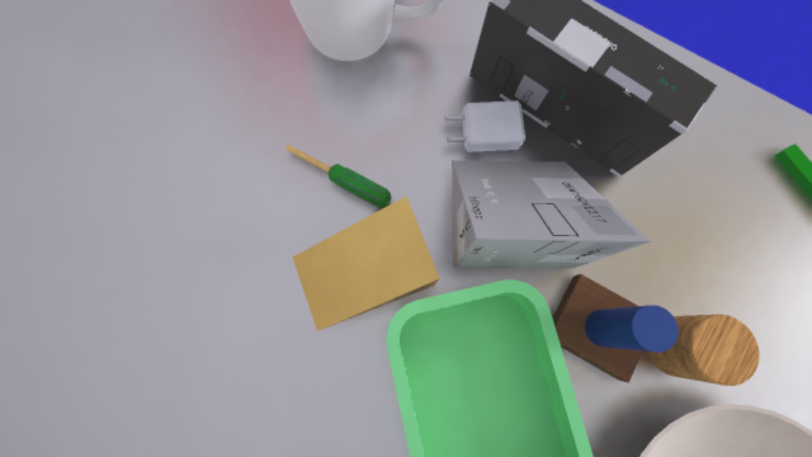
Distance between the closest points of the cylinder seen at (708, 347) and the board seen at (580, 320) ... 0.2 inches
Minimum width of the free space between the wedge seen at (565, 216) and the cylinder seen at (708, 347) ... 2.8 inches
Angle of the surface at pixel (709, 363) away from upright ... 90°
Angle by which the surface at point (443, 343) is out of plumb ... 90°
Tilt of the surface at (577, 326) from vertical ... 89°
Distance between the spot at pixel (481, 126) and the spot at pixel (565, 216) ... 4.6 inches
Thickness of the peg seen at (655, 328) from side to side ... 1.0 inches
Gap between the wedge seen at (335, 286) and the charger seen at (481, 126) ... 2.6 inches
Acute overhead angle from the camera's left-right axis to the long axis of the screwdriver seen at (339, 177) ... 29°
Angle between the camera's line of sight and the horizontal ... 77°
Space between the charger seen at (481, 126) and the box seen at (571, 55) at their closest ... 0.2 inches
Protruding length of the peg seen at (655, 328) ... 2.7 inches
